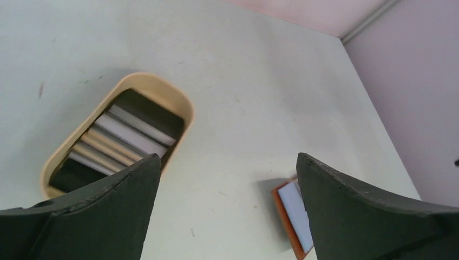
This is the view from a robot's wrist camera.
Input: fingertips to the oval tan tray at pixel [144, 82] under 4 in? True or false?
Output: False
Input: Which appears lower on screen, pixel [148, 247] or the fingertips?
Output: Pixel [148, 247]
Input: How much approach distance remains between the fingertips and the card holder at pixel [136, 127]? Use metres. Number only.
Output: 0.101
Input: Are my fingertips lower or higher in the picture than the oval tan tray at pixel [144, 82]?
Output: Lower
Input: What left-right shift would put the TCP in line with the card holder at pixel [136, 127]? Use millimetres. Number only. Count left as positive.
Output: 113
